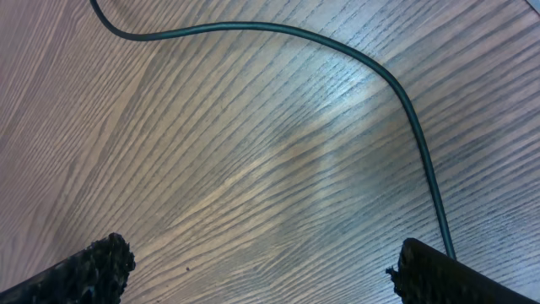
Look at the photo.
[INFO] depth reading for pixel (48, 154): 12.0 inches
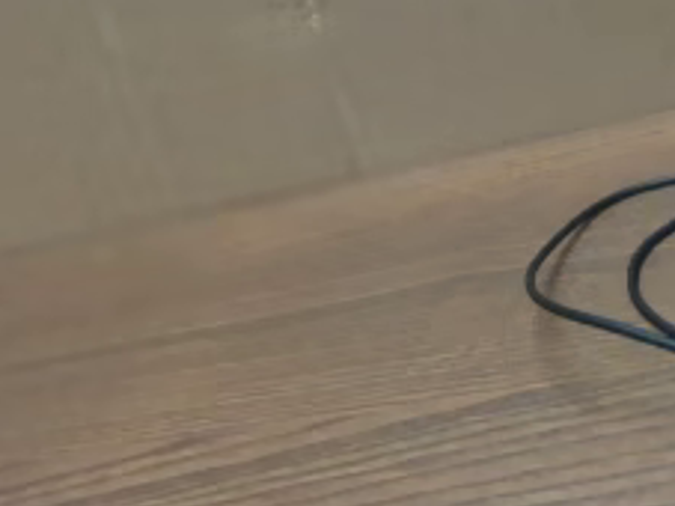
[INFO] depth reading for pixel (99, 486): 17.7 inches
